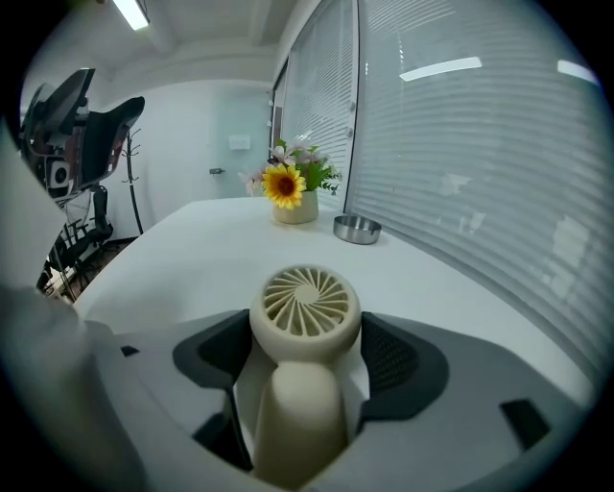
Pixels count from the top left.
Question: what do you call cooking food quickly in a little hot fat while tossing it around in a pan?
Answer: sautéing

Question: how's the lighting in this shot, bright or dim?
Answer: bright, with indoor ceiling lights

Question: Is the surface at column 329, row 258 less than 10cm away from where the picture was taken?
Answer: No

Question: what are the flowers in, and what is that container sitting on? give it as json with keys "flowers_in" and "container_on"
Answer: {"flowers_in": "beige pot", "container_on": "white table"}

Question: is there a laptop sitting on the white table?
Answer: no, there isn't

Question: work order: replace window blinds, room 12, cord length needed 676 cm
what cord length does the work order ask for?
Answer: the work order asks for a cord length of 676 cm.

